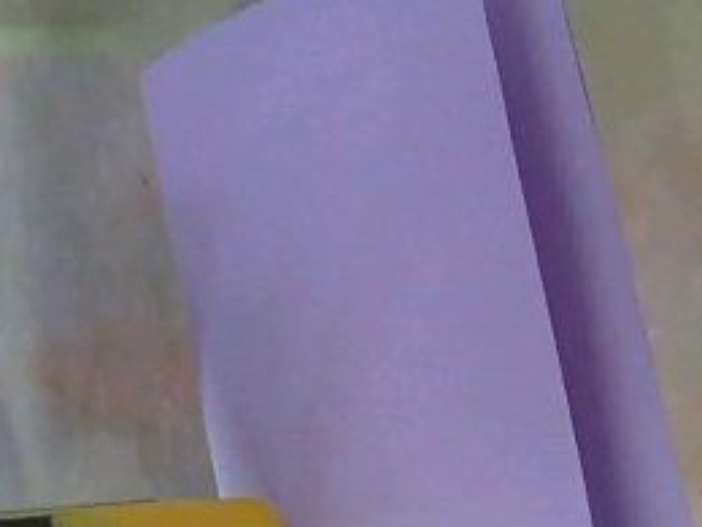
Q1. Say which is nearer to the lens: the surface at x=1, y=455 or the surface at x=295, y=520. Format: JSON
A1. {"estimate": "surface at x=295, y=520"}

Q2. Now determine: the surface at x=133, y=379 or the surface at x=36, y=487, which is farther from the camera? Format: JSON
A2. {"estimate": "surface at x=36, y=487"}

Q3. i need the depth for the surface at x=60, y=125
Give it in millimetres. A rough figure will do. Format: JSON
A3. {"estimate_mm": 313}

